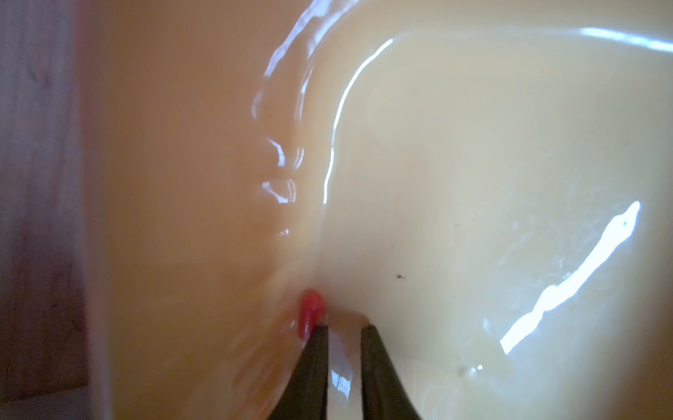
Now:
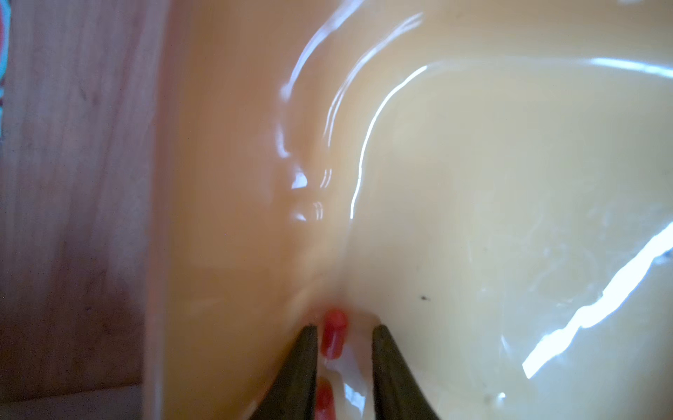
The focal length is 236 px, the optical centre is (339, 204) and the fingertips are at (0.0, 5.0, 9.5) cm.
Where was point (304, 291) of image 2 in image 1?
[278, 275]
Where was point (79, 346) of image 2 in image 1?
[47, 345]
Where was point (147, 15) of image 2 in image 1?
out of view
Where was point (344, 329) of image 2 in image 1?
[319, 310]
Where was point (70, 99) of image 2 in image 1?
[18, 81]
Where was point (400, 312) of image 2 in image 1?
[376, 291]
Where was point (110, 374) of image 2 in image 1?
[82, 371]
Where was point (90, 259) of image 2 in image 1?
[54, 254]
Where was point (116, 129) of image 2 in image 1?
[72, 112]
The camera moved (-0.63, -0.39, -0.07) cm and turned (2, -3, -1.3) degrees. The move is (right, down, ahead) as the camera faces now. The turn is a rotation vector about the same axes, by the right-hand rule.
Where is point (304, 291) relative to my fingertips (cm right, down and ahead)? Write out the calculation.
Same point in image 1: (278, 275)
Lens distortion: small
With the camera's turn undone = (278, 275) rotated by (-2, 3, 1.3) degrees = (289, 282)
Parallax in x = 289 − 304 = -15 px
Pixels from centre = 289 − 339 = -50 px
Depth = (focal length × move right − pixels from centre × move ahead) ÷ parallax = (236 × (-0.63) − (-50) × (-0.07)) ÷ (-15) = (-148.68 − 3.5) ÷ (-15) = -152.18 ÷ (-15) = 10.1 cm
Right of the camera ≈ -1.5 cm
Down from the camera ≈ 3.5 cm
From the fingertips = (right, down, depth) − fingertips = (-1.5, 3.5, 10.1) − (0.0, 5.0, 9.5) = (-1.5, -1.5, 0.6) cm
Would the fingertips close on that exact spot? maybe
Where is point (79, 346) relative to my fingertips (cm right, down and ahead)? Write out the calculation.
Same point in image 1: (47, 345)
Lens distortion: small, but non-square pixels can throw off triangulation
Depth by eye ≈ 17.7 cm
Right of the camera ≈ -19.6 cm
Down from the camera ≈ 10.1 cm
From the fingertips = (right, down, depth) − fingertips = (-19.6, 10.1, 17.7) − (0.0, 5.0, 9.5) = (-19.6, 5.1, 8.2) cm
Would the fingertips close on that exact spot? no
